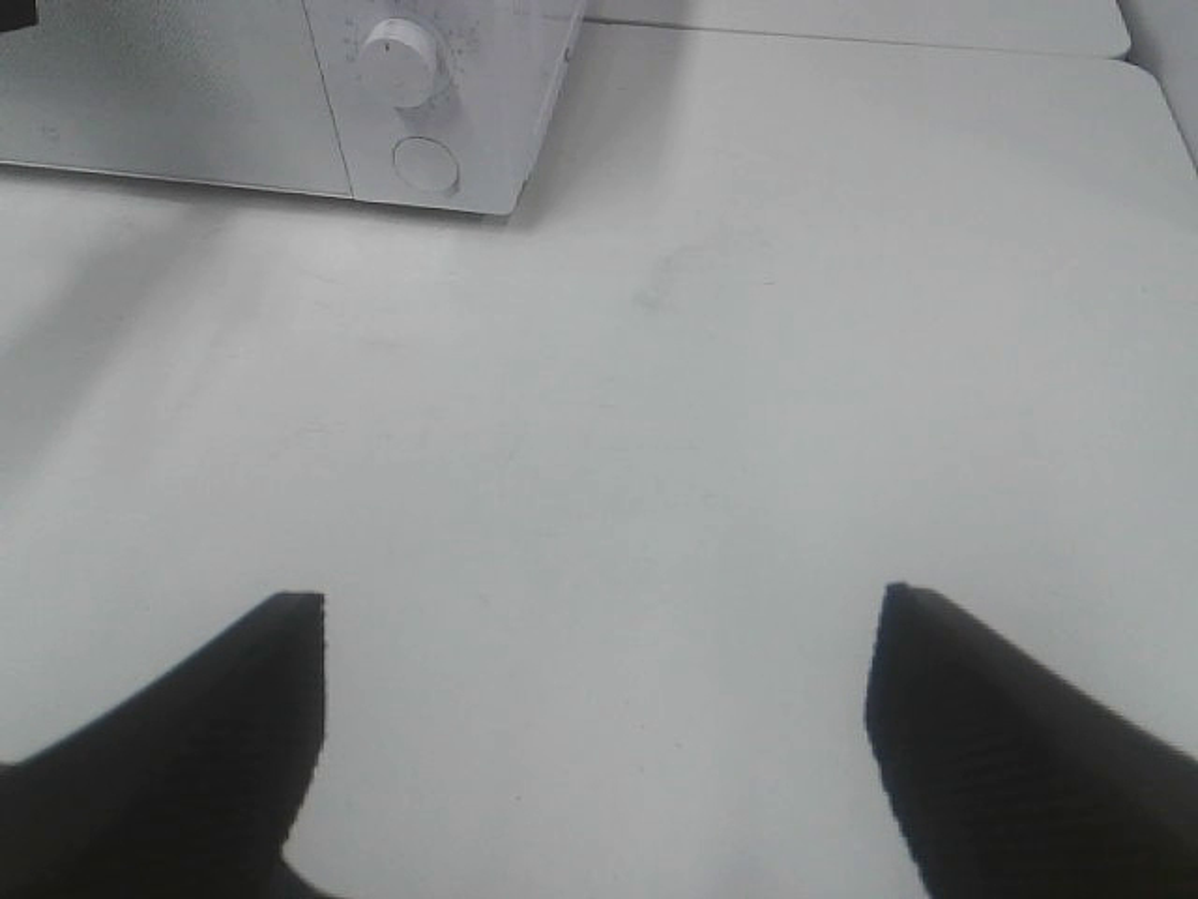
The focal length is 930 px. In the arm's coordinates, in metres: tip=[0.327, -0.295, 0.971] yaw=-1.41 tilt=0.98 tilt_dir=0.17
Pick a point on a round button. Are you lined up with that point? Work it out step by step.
Round button: at (425, 163)
Going straight down, the gripper lands: below the picture
Offset right in the picture ≈ -0.086 m
Offset up in the picture ≈ 0.355 m
Picture right, in the arm's axes = (cos(yaw), sin(yaw)) = (cos(-1.41), sin(-1.41)) = (0.160, -0.987)
Picture up, in the arm's axes = (-sin(yaw), cos(yaw)) = (0.987, 0.160)
Move = offset right · picture right + offset up · picture up = -0.086 · (0.160, -0.987) + 0.355 · (0.987, 0.160) = (0.337, 0.142) m
Target = tip + move = (0.327, -0.295) + (0.337, 0.142) = (0.664, -0.153) m
Distance to move = √(0.337² + 0.142²) = 0.366 m
Lined up (within 0.02 m)? 0.366 ≥ 0.02, so no
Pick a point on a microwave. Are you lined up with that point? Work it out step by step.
Microwave: at (377, 102)
Going straight down, the gripper lands: below the picture
Offset right in the picture ≈ -0.107 m
Offset up in the picture ≈ 0.361 m
Picture right, in the arm's axes = (cos(yaw), sin(yaw)) = (cos(-1.41), sin(-1.41)) = (0.160, -0.987)
Picture up, in the arm's axes = (-sin(yaw), cos(yaw)) = (0.987, 0.160)
Move = offset right · picture right + offset up · picture up = -0.107 · (0.160, -0.987) + 0.361 · (0.987, 0.160) = (0.339, 0.163) m
Target = tip + move = (0.327, -0.295) + (0.339, 0.163) = (0.666, -0.132) m
Distance to move = √(0.339² + 0.163²) = 0.376 m
Lined up (within 0.02 m)? 0.376 ≥ 0.02, so no
